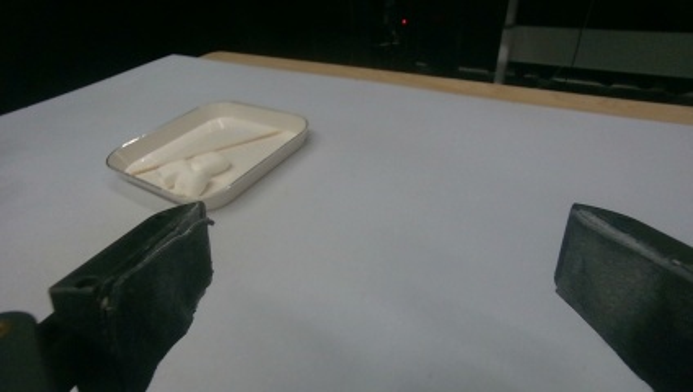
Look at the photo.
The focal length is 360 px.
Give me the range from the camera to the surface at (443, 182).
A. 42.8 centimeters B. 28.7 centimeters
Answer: B
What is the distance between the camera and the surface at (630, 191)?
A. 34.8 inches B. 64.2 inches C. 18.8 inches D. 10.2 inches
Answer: D
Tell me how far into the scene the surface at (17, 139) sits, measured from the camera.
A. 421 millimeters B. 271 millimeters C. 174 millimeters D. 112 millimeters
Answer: A
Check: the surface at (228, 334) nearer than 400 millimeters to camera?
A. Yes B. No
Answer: A
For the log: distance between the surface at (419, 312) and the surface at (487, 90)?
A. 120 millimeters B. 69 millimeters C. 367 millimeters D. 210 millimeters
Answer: C
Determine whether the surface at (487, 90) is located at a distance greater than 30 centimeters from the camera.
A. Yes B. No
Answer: A
